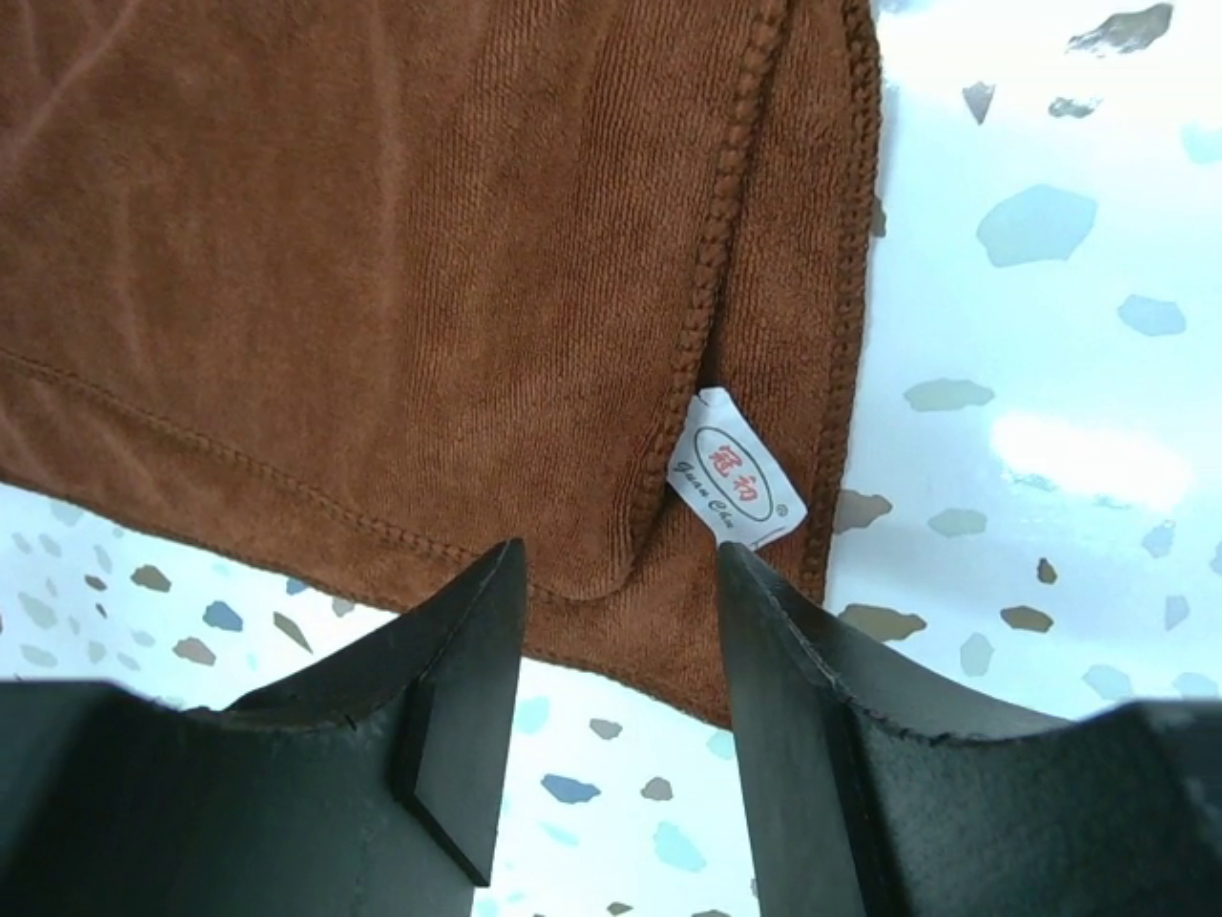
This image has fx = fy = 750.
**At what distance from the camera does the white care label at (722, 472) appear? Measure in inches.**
Looks like 6.7 in.

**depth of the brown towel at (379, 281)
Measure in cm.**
Looks like 18.2 cm.

